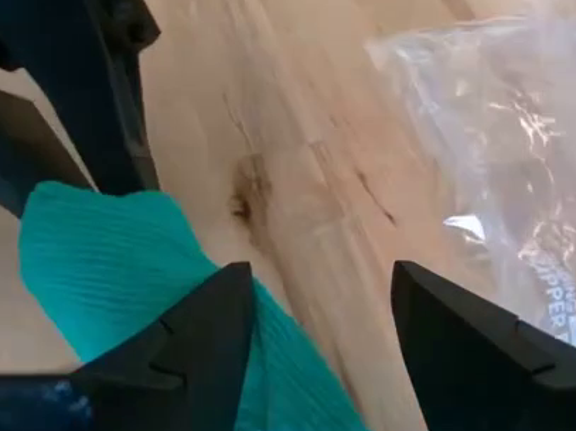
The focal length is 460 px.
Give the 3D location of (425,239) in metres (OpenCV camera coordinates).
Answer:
(0.048, 0.008, 0.162)

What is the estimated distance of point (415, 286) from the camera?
0.092 meters

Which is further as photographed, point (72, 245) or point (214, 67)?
point (214, 67)

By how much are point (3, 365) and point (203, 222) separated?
7.3 cm

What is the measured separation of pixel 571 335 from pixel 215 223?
0.123 metres

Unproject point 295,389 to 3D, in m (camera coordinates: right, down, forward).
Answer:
(0.002, 0.040, 0.107)

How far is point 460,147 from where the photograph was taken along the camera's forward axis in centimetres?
18.2

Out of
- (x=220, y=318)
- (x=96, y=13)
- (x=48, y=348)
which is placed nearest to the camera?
(x=220, y=318)

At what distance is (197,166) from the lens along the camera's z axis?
0.556ft

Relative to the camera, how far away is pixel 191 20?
0.204 m

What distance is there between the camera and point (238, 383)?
0.288ft

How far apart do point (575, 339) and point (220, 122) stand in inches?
5.74

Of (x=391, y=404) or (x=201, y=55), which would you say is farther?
(x=201, y=55)

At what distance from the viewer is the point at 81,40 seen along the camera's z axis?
9.7cm

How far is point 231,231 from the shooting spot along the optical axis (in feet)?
0.519

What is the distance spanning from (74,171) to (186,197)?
50 millimetres

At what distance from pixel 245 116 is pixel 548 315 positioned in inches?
5.10

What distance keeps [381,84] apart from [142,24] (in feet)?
0.354

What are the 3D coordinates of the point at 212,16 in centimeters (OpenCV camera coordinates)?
(-3.4, -9.1, 20.6)

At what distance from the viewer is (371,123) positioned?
18.5cm

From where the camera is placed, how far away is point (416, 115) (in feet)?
0.617

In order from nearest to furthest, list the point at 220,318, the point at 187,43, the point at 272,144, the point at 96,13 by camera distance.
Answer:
the point at 220,318 < the point at 96,13 < the point at 272,144 < the point at 187,43
